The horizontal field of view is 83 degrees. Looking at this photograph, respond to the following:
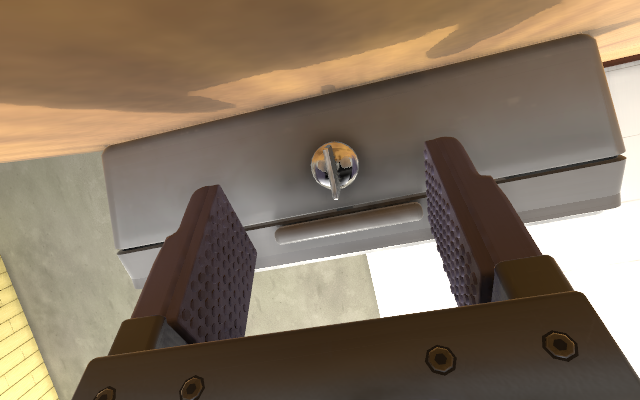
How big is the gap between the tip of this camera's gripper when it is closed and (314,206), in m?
0.04

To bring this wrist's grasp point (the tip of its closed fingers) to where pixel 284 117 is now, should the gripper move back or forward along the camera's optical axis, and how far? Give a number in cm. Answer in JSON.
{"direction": "forward", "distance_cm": 3.7}

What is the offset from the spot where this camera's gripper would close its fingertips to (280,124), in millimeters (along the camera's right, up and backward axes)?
(-22, 37, -38)

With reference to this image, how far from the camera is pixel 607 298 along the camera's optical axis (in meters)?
1.50

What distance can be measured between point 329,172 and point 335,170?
12 mm

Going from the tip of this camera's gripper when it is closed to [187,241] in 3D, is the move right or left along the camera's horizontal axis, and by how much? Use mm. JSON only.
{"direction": "left", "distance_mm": 42}

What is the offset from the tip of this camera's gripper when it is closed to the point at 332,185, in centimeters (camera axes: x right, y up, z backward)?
(0.1, 0.7, -0.9)

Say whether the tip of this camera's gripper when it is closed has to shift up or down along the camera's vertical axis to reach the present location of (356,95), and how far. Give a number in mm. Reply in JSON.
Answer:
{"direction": "up", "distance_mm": 49}

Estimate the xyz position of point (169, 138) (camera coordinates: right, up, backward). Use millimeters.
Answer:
(-74, 30, -177)

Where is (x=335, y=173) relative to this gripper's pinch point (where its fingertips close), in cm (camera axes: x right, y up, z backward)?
(0.3, 1.2, -1.7)

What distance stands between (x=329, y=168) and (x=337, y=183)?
0.01 m

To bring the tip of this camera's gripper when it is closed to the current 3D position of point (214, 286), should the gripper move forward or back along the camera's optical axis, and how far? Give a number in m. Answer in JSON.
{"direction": "back", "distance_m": 0.025}

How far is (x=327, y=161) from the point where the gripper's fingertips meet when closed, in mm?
18

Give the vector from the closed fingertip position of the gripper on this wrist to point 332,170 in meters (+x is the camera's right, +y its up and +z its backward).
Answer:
(0.001, 0.013, -0.008)

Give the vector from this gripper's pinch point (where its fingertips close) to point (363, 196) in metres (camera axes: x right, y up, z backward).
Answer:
(0.017, 0.003, -0.037)

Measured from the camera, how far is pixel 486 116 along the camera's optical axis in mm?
157

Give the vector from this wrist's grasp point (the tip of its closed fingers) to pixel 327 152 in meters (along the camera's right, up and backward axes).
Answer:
(-0.001, 0.019, -0.007)

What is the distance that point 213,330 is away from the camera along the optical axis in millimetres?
100

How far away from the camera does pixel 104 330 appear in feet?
5.93

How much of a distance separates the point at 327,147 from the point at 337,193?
0.060 ft
